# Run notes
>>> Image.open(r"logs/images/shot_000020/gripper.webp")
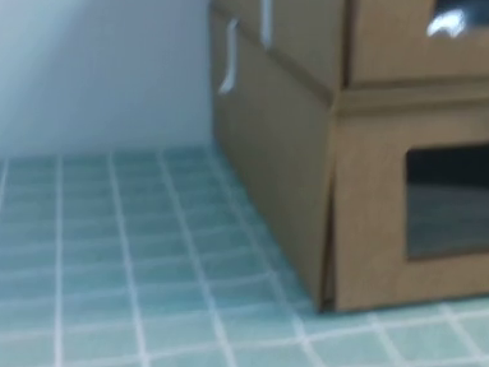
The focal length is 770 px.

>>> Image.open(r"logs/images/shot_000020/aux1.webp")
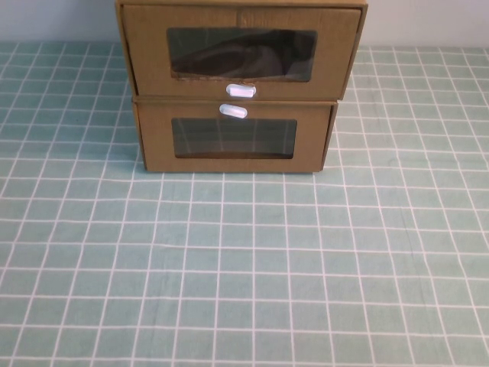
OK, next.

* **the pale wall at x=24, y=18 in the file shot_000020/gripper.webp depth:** 68.3cm.
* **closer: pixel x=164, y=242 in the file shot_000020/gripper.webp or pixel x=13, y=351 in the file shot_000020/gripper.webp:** Pixel x=13, y=351 in the file shot_000020/gripper.webp.
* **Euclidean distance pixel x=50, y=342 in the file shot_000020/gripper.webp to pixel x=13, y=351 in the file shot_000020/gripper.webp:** 2.1cm.
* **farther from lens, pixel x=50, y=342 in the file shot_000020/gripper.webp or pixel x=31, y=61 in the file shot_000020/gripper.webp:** Pixel x=31, y=61 in the file shot_000020/gripper.webp.
